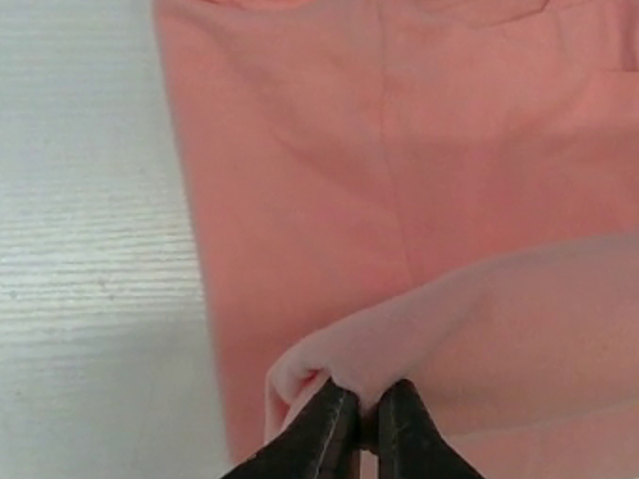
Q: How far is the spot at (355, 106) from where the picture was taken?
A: About 294 mm
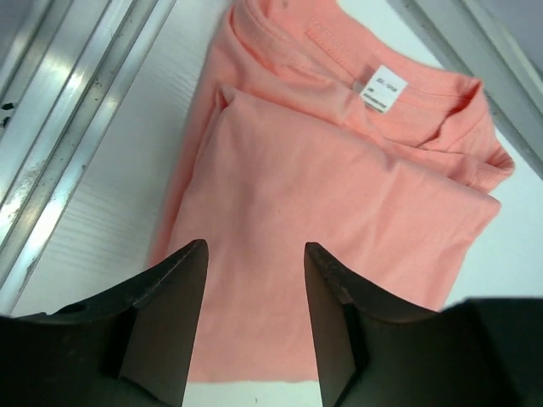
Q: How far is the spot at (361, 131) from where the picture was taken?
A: About 230 mm
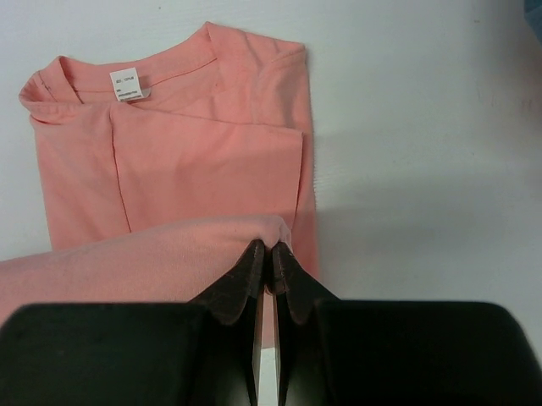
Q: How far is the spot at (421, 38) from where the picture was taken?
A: About 262 mm
